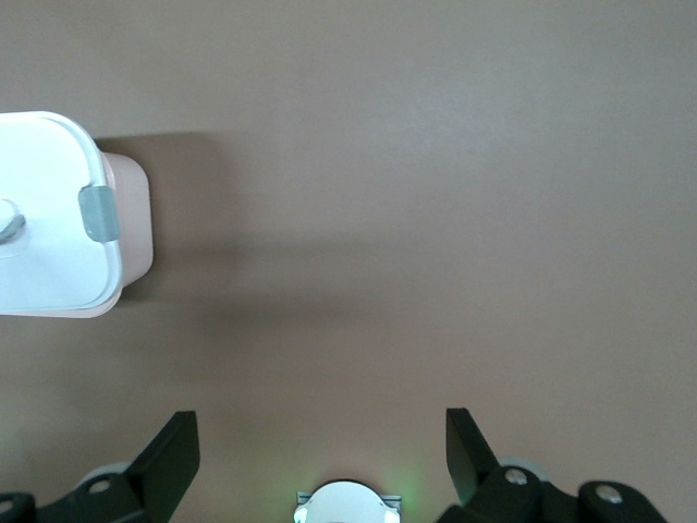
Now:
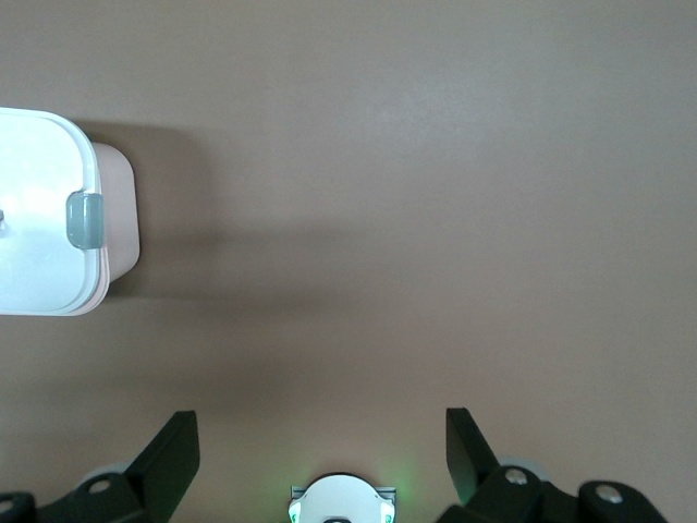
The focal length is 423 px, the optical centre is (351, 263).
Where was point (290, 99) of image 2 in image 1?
[298, 111]
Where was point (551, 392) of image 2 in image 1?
[558, 402]
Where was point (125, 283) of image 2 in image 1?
[138, 290]
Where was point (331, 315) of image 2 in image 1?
[337, 321]
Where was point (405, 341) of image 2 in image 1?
[410, 348]
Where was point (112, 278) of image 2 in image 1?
[126, 282]
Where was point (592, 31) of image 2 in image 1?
[594, 43]
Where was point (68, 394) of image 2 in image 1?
[82, 396]
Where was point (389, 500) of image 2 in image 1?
[394, 509]
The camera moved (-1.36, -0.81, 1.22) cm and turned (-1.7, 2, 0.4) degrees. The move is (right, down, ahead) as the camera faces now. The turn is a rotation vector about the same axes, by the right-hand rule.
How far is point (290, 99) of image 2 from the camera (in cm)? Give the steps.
In image 1: (298, 111)
Lens distortion: small
Corrected for the turn = (298, 111) rotated by (1.7, -2, -0.4) degrees = (281, 96)
Shift in x = 281 - 290 = -9 px, too small to triangulate
Depth by eye: about 59.6 cm
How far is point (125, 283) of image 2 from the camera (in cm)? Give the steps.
In image 1: (138, 290)
Lens distortion: small
Corrected for the turn = (138, 290) rotated by (1.7, -2, -0.4) degrees = (120, 279)
Shift in x = 120 - 125 = -5 px, too small to triangulate
Depth by eye: about 67.0 cm
